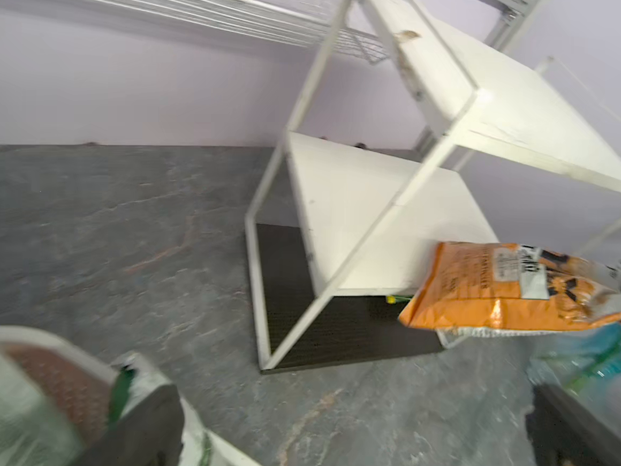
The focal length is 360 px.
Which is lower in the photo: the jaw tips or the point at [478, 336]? the jaw tips
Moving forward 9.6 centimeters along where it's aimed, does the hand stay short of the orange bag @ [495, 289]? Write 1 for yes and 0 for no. 1
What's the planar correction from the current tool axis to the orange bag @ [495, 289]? 11.5 centimeters right, then 10.3 centimeters down
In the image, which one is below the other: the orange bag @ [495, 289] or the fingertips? the fingertips
